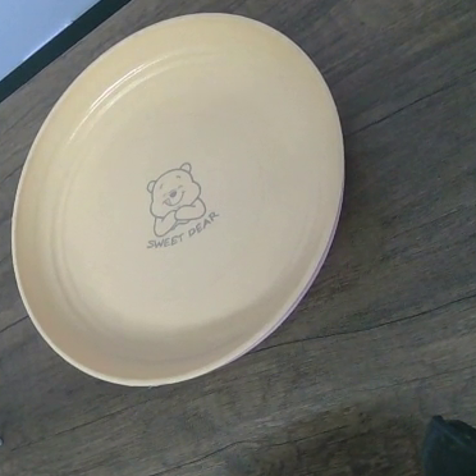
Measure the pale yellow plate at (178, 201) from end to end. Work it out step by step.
Physical size ≈ 19.3 cm
Opposite edges: (92, 374), (266, 26)
Size in pixels = √((266 − 92)² + (374 − 26)²) = 389 px
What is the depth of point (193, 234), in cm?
26.9
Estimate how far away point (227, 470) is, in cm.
25.4
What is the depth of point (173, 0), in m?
0.321
